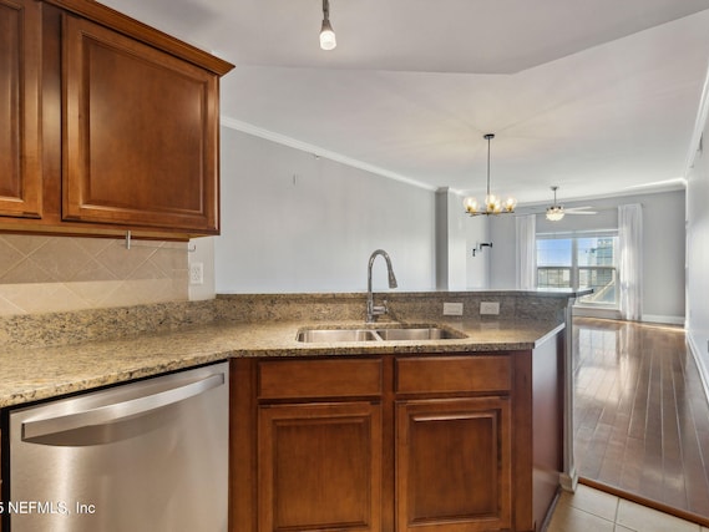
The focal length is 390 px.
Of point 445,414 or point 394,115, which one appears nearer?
point 445,414

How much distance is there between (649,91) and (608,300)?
607 cm

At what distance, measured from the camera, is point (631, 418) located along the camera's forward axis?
3.02 meters

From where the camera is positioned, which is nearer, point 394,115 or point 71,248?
point 71,248

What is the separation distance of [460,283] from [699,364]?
12.9ft

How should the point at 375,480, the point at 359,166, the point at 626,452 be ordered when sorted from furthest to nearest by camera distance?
the point at 359,166 > the point at 626,452 > the point at 375,480

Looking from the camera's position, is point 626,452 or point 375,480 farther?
point 626,452

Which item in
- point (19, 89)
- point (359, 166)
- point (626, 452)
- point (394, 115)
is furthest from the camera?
point (359, 166)

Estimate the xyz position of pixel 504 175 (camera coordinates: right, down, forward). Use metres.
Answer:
(2.37, -1.44, 6.18)

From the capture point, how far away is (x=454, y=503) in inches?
63.9

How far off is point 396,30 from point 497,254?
835 cm

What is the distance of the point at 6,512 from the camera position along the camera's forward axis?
104 centimetres

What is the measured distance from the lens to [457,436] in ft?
5.31

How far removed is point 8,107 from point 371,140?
139 inches

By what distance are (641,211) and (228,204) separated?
25.3 ft

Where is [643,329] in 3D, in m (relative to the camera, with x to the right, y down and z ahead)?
(5.01, 1.10, 6.74)

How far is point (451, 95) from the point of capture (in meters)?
3.25

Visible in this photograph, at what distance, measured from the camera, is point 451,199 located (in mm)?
7269

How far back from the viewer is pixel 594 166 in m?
5.63

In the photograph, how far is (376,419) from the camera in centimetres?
158

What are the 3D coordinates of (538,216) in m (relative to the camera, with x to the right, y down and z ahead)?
(4.18, -1.13, 8.81)

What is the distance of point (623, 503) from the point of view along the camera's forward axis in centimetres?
201

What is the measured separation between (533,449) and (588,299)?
26.1 ft
